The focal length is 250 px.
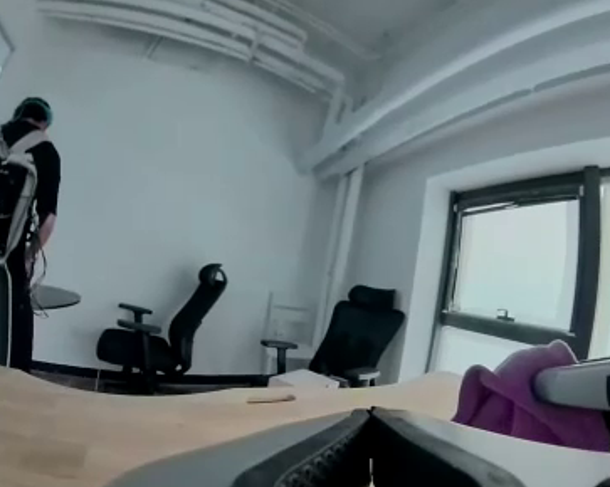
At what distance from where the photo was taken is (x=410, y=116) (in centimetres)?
132.8

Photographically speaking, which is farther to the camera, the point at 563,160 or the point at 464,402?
the point at 563,160

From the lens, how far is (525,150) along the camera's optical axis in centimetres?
92.9

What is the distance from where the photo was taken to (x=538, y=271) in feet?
3.25

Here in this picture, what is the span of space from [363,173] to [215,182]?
1219 millimetres

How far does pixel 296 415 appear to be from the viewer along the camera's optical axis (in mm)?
436

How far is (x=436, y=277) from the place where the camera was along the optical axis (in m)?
1.48

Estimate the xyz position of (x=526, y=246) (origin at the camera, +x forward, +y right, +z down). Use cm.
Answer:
(108.3, 121.4, -2.9)

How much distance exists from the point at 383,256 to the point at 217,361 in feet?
5.10

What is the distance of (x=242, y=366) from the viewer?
78.26 inches

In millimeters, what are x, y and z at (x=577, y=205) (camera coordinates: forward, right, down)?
(847, 1346, -261)

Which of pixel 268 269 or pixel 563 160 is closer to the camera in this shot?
pixel 563 160

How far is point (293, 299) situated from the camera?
221.2 centimetres

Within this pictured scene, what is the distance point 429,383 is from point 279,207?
186.9 centimetres

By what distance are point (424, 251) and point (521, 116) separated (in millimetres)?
950

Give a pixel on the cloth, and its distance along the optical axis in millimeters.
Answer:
[513,400], 113 millimeters

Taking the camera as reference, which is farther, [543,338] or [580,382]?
[543,338]

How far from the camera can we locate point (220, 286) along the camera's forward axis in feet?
5.38
